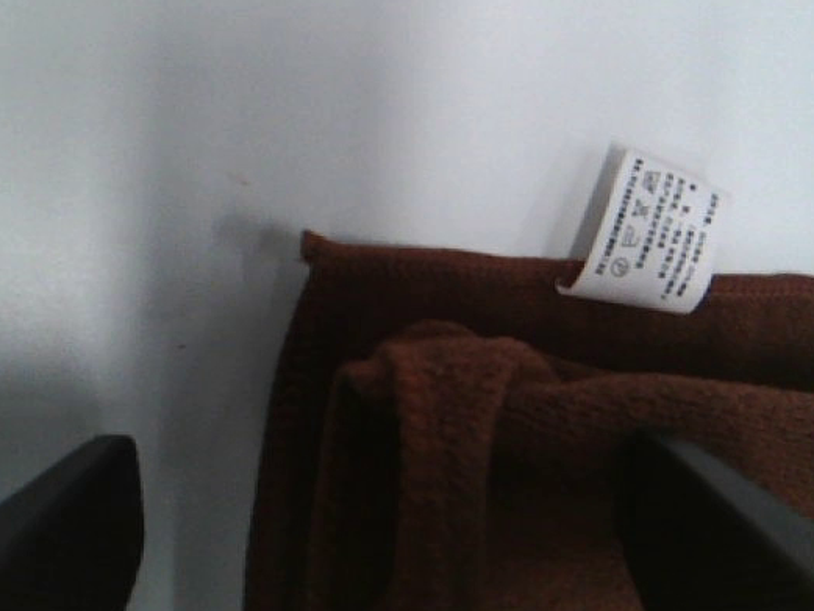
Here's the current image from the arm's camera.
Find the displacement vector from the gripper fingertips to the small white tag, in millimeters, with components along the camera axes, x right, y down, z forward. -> (55, -37, 37)
